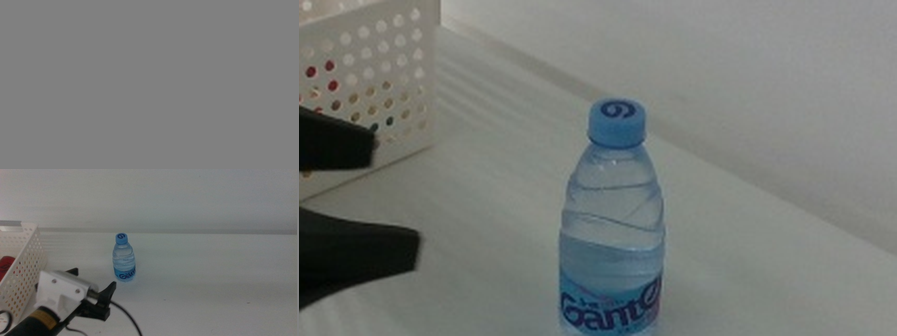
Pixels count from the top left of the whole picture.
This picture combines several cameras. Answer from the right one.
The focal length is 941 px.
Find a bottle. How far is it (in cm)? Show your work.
Location: (614, 236)
Opposite edges: (561, 225), (667, 231)
Apparent size = sqrt((667 - 561)^2 + (231 - 225)^2) = 106 px
Physical size: about 6.3 cm
Depth = focal length * physical size / apparent size = 941 * 6.3 / 106 = 55.9 cm
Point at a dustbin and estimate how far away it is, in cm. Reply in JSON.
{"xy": [304, 0], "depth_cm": 84.4}
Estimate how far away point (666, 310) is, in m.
0.65
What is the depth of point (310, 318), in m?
0.63
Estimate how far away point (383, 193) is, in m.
0.74
